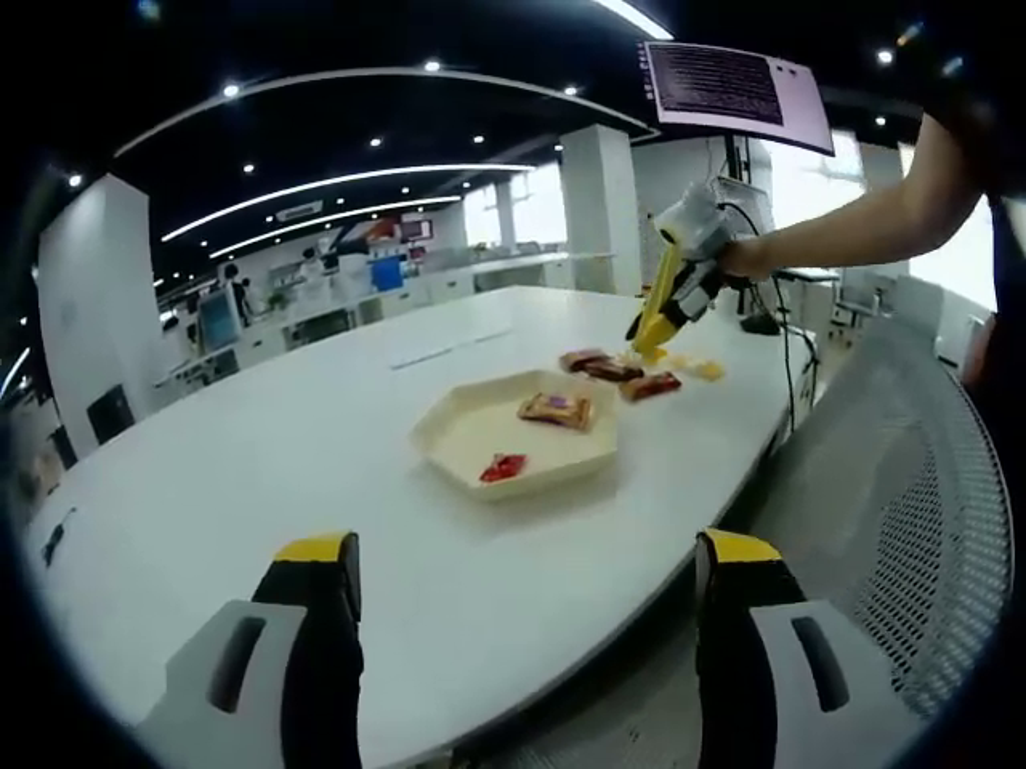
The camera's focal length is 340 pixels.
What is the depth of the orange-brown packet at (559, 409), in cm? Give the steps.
Actual size ≈ 7.9 cm
Opposite edges: (525, 402), (592, 416)
Size in pixels = sqrt((592 - 525)^2 + (416 - 402)^2) = 68 px
Depth = focal length * actual size / size in pixels = 340 * 7.9 / 68 = 39.5 cm
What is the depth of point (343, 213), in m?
4.99
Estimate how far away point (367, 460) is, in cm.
34.2
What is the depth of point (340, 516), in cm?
26.0
